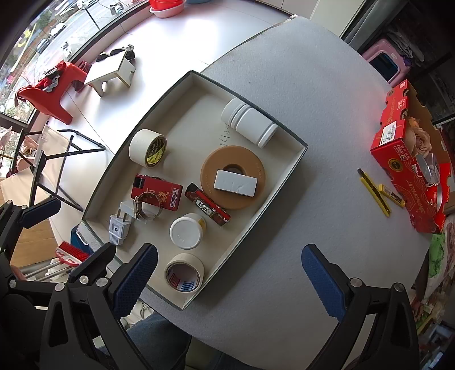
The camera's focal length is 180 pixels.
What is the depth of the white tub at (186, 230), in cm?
18.0
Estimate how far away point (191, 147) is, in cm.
22.9
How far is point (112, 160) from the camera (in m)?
0.197
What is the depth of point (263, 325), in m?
0.226
